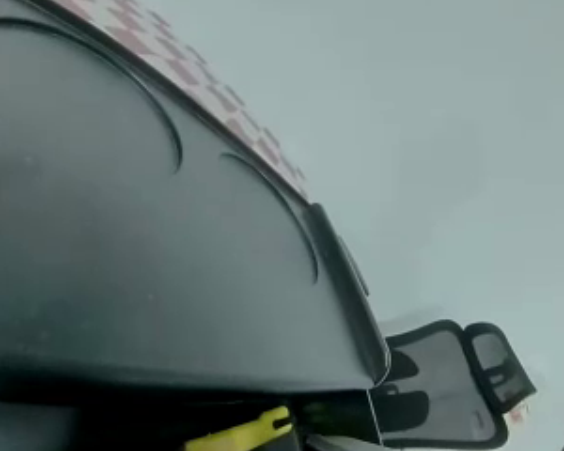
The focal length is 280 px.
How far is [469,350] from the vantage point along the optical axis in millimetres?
866

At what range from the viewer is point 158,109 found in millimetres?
119

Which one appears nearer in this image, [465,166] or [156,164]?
[156,164]

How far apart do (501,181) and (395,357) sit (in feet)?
2.249

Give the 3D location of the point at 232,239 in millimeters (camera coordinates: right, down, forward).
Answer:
(-20, 5, 113)

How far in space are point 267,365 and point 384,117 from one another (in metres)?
0.810

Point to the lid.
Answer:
[8,230]

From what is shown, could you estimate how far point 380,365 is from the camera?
148mm

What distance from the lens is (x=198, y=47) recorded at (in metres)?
0.696

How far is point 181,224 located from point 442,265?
3.456 feet

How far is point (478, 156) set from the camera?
2.579 feet

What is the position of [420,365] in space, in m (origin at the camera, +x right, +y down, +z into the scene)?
(0.500, 0.466, 0.872)

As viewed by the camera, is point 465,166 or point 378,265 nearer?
point 465,166

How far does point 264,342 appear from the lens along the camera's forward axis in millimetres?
92

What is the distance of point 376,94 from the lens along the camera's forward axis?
0.742 metres

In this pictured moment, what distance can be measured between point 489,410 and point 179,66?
47.12 inches

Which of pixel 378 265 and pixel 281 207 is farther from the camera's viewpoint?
pixel 378 265

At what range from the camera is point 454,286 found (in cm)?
98.0
